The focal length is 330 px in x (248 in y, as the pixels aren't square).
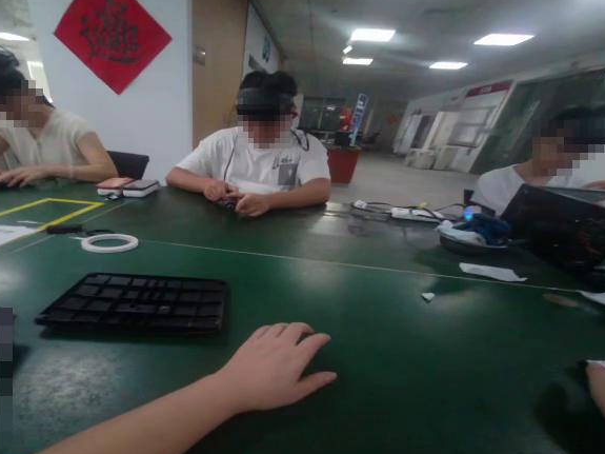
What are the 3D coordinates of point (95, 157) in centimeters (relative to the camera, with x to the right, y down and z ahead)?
(-82.1, -36.6, 125.4)

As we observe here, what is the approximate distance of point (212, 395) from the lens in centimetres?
24.1

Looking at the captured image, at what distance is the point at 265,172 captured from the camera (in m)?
1.305

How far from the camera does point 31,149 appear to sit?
1268 millimetres

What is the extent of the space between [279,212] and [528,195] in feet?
2.329

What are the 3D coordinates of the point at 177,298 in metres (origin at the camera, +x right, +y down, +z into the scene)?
(-0.185, 0.138, 0.446)

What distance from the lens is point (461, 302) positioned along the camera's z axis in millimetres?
616

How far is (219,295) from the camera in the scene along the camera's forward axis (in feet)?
1.539

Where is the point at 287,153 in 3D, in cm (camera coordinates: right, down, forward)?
(-6.7, -35.5, 131.0)

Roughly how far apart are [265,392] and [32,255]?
1.850ft

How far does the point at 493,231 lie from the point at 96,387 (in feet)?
2.852

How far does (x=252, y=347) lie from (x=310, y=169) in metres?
1.078

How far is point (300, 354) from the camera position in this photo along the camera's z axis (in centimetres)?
31.0

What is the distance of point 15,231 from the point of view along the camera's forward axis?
0.662 meters

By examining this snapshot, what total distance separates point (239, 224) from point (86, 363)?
2.295 ft

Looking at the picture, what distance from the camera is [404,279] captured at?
2.219ft

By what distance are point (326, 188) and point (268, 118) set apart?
1.219 ft

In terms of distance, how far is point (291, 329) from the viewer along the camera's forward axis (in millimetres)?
352
